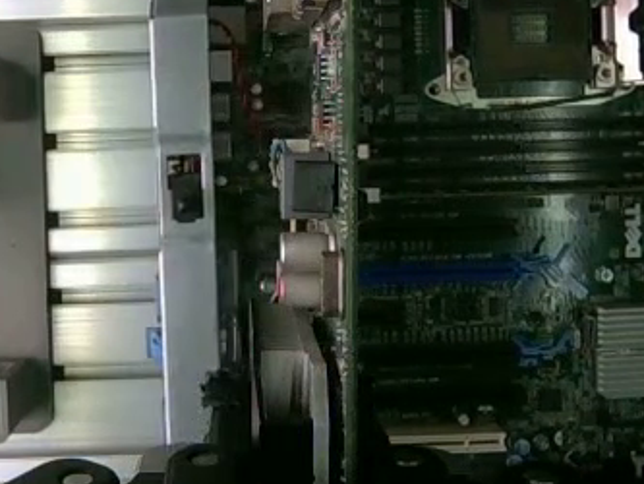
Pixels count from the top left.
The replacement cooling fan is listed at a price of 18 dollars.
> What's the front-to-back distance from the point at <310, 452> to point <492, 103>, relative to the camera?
Subtracting the depth of the point at <310, 452> from that of point <492, 103> gives 25.3 cm.
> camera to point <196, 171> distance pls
The camera is separated from point <196, 171> by 21.8 cm.
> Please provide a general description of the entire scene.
The photograph shows computer hardware, with a dark green circuit board on the right carrying slots, connectors and a metal-framed processor socket. On the left are silver metal panels, and a narrow gap containing metallic connectors and small components lies between them and the board. Dark gripper parts are visible along the bottom edge.
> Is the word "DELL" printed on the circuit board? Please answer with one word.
Yes
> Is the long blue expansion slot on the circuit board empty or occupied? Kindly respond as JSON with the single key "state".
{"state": "empty"}
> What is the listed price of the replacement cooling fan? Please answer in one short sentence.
The replacement cooling fan is listed at 18 dollars.
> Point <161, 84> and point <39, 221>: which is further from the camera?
Comparing how far point <161, 84> and point <39, 221> are from the camera, the farther is point <39, 221>.
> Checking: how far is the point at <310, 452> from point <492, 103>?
The real-world distance between the point at <310, 452> and point <492, 103> is approximately 28.4 cm.
